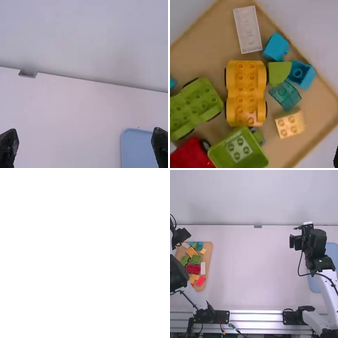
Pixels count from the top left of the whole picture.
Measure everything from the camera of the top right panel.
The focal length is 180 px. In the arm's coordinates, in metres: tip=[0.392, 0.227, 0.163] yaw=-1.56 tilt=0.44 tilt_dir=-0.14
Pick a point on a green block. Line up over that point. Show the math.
Green block: at (239, 154)
Where the gripper would land: (244, 112)
Offset right in the image ≈ -0.008 m
Offset up in the image ≈ -0.063 m
Image right, in the arm's axes = (cos(yaw), sin(yaw)) = (cos(-1.56), sin(-1.56)) = (0.011, -1.000)
Image up, in the arm's axes = (-sin(yaw), cos(yaw)) = (1.000, 0.011)
Move = offset right * image right + offset up * image up = -0.008 * (0.011, -1.000) + (-0.063) * (1.000, 0.011) = (-0.063, 0.007) m
Goal = tip + move = (0.392, 0.227) + (-0.063, 0.007) = (0.329, 0.234) m
Length of the move = sqrt((-0.063)^2 + 0.007^2) = 0.063 m
Lined up before moving (within 0.02 m)? 0.063 >= 0.02, so no
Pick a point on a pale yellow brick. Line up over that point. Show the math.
Pale yellow brick: at (290, 124)
Where the gripper would land: (244, 112)
Offset right in the image ≈ 0.071 m
Offset up in the image ≈ -0.022 m
Image right, in the arm's axes = (cos(yaw), sin(yaw)) = (cos(-1.56), sin(-1.56)) = (0.011, -1.000)
Image up, in the arm's axes = (-sin(yaw), cos(yaw)) = (1.000, 0.011)
Move = offset right * image right + offset up * image up = 0.071 * (0.011, -1.000) + (-0.022) * (1.000, 0.011) = (-0.021, -0.071) m
Goal = tip + move = (0.392, 0.227) + (-0.021, -0.071) = (0.371, 0.156) m
Length of the move = sqrt((-0.021)^2 + (-0.071)^2) = 0.074 m
Lined up before moving (within 0.02 m)? 0.074 >= 0.02, so no
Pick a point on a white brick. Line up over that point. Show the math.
White brick: at (248, 29)
Where the gripper would land: (244, 112)
Offset right in the image ≈ 0.008 m
Offset up in the image ≈ 0.122 m
Image right, in the arm's axes = (cos(yaw), sin(yaw)) = (cos(-1.56), sin(-1.56)) = (0.011, -1.000)
Image up, in the arm's axes = (-sin(yaw), cos(yaw)) = (1.000, 0.011)
Move = offset right * image right + offset up * image up = 0.008 * (0.011, -1.000) + 0.122 * (1.000, 0.011) = (0.122, -0.007) m
Goal = tip + move = (0.392, 0.227) + (0.122, -0.007) = (0.514, 0.220) m
Length of the move = sqrt(0.122^2 + (-0.007)^2) = 0.122 m
Lined up before moving (within 0.02 m)? 0.122 >= 0.02, so no
